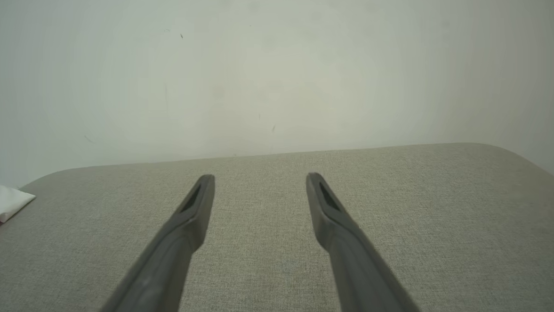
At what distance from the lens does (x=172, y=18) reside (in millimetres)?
475

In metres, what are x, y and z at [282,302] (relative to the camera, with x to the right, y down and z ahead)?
(0.005, 0.125, 0.194)

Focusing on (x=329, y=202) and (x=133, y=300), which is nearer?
(x=133, y=300)

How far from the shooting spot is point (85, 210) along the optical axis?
0.331 meters

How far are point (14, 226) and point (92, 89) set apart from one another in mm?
373

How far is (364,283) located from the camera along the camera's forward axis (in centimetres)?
6.2

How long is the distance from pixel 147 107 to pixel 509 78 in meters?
0.802

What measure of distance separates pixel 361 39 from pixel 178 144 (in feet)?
1.624

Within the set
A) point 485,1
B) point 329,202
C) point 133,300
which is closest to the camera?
point 133,300

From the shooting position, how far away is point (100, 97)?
1.864 ft

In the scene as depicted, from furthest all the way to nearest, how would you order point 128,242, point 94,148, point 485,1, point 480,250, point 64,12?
point 94,148 → point 64,12 → point 485,1 → point 128,242 → point 480,250

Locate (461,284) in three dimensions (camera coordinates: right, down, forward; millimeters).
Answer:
(154, 108, 191)

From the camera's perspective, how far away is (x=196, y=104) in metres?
0.552

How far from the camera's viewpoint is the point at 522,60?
436 millimetres

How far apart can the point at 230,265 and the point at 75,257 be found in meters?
0.193

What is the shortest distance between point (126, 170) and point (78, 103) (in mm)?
316

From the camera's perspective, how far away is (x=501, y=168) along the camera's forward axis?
331mm

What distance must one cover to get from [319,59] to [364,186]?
29.6cm

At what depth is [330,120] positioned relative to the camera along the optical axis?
538mm

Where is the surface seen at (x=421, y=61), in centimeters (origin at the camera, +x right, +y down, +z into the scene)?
(29.1, -18.9, 46.4)

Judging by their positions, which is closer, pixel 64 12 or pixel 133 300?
pixel 133 300

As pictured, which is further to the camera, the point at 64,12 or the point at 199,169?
the point at 64,12

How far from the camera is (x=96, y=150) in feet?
2.093
